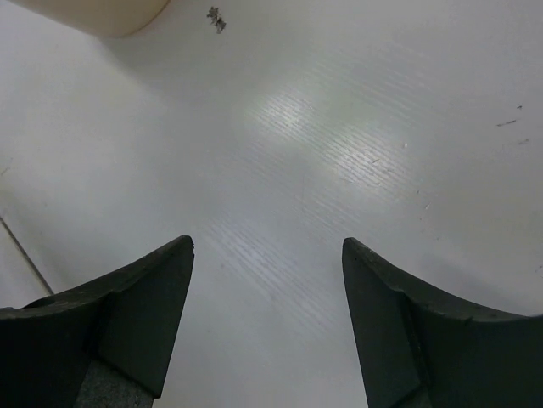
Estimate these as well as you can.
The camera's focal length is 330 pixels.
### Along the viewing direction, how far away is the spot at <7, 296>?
Approximately 17.4 inches.

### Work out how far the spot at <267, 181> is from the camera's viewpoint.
Approximately 11.0 inches.

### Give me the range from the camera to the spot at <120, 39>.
Approximately 14.9 inches.

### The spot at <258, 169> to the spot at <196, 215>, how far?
Approximately 3.1 inches.

